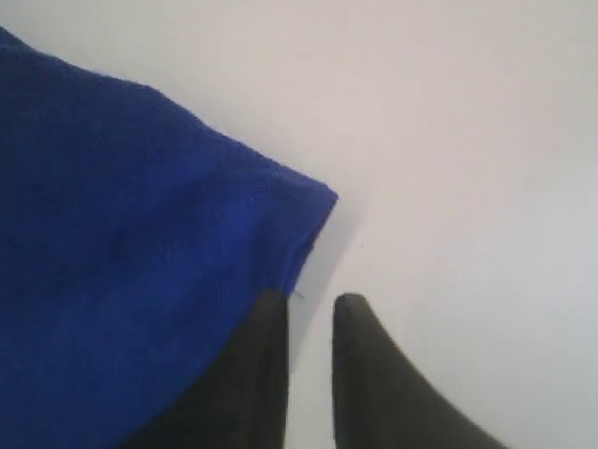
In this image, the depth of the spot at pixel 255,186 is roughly 214 millimeters.
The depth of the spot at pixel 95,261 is 193 millimeters.
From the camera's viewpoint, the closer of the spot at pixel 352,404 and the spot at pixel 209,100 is the spot at pixel 352,404.
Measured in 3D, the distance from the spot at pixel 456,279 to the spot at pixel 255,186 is 92 millimeters.
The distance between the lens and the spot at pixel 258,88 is 245 millimeters.
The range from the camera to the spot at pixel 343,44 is 262 millimeters.
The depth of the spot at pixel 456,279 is 236 millimeters.
